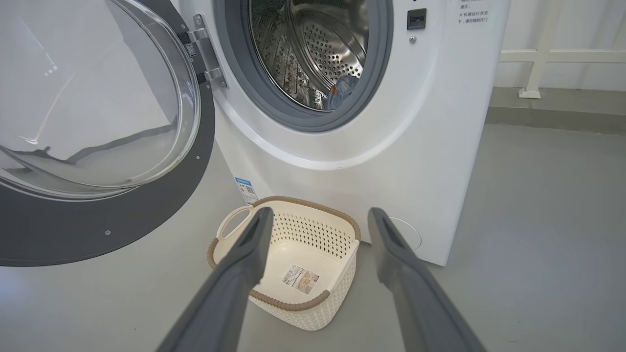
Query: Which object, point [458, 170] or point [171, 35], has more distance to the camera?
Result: Point [171, 35]
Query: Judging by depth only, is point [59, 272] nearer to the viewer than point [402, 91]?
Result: No
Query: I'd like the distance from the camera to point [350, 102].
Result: ~379 millimetres
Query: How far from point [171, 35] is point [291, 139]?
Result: ~273 millimetres
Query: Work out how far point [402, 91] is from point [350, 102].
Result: ~81 millimetres
